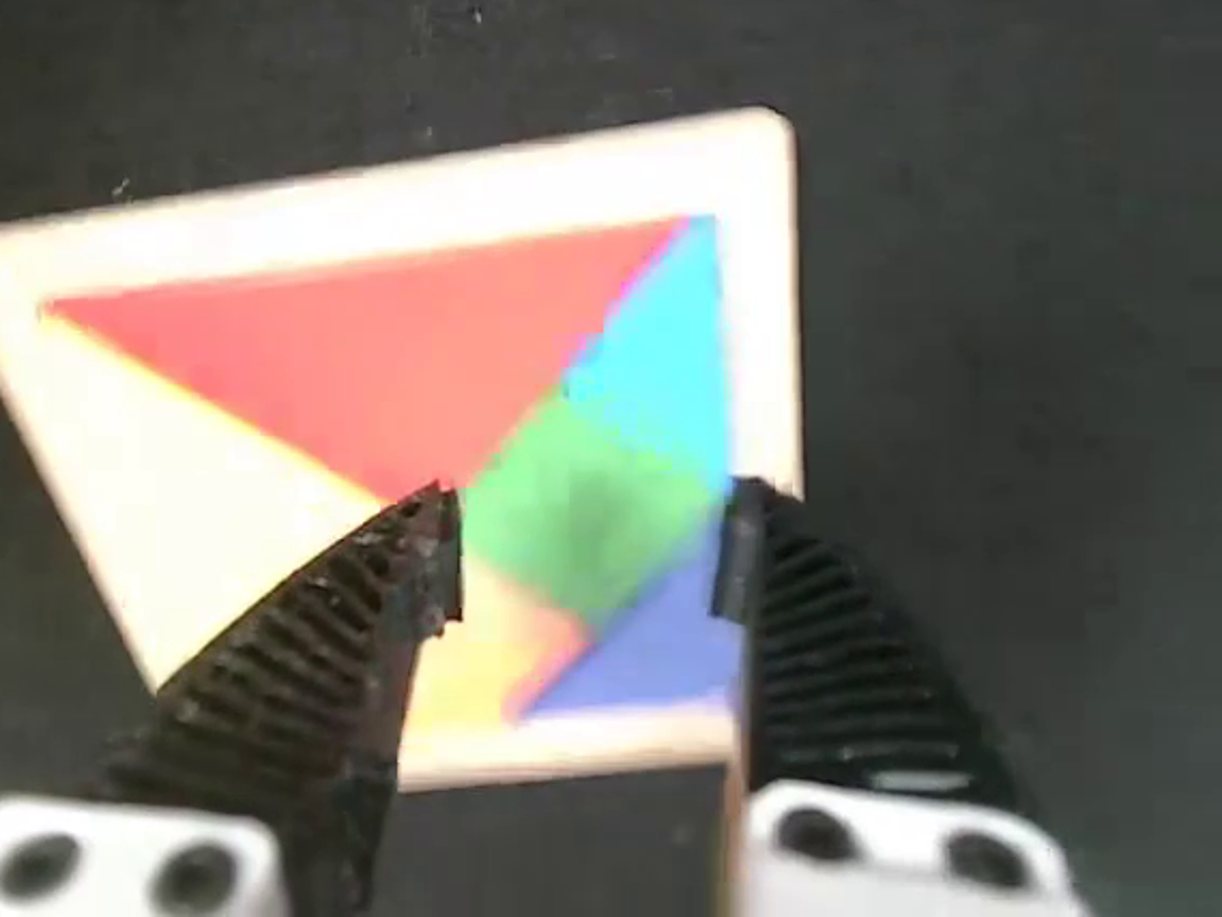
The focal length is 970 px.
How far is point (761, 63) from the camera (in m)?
0.144
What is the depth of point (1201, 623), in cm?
19.5
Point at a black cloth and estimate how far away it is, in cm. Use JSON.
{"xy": [991, 59], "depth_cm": 14.3}
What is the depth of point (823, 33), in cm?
14.2
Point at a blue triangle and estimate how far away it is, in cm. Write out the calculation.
Position in the image: (651, 379)
Edge pixels: (578, 359), (722, 350)
Span in the image = sqrt((722 - 578)^2 + (359 - 350)^2) = 144 px
True span ≈ 2.4 cm
Depth = focal length * true span / span in the image = 970 * 2.4 / 144 = 16.2 cm
